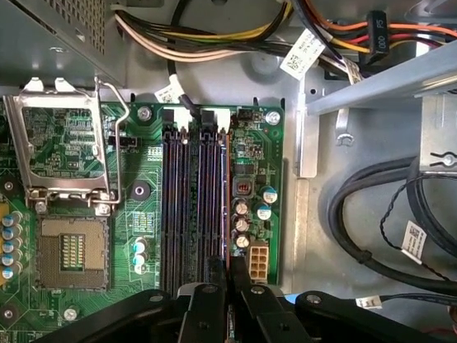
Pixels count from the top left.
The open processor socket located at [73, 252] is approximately 4.0 cm in width.
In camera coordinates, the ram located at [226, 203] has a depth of 17.6 cm.
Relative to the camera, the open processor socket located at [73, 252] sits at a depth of 18.5 cm.
